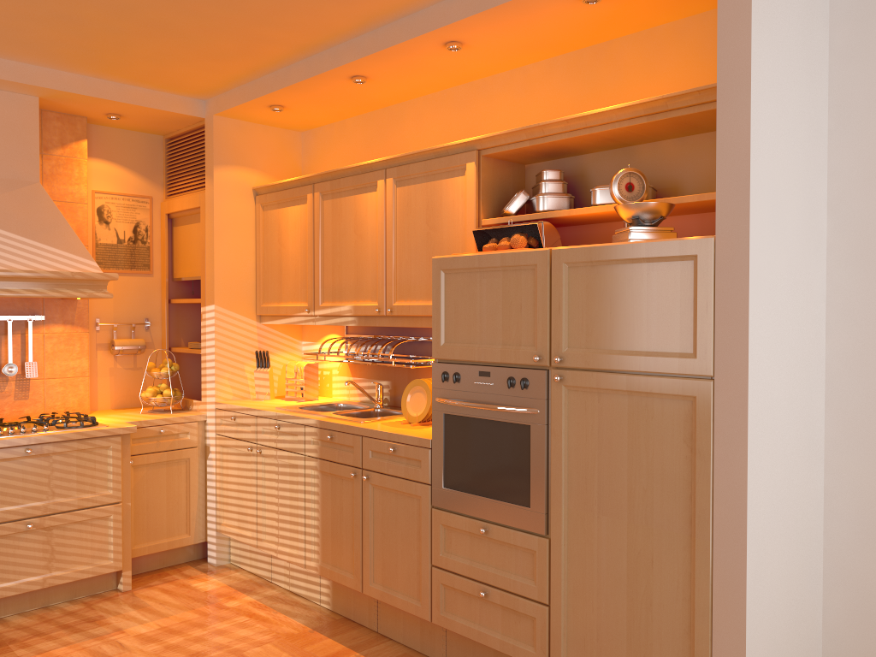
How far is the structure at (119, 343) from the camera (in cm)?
464.7
